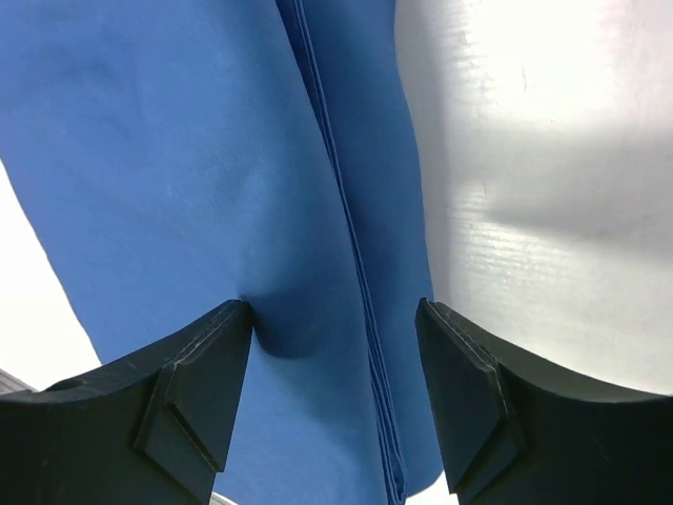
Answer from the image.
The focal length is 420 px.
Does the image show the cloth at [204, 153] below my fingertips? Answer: No.
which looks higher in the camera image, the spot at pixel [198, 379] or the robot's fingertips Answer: In the camera image, the robot's fingertips appear higher than the spot at pixel [198, 379].
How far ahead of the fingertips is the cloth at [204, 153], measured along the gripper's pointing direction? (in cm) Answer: Looks like 2.9 cm.
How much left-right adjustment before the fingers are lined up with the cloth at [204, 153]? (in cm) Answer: It's 3.9 cm to the left.
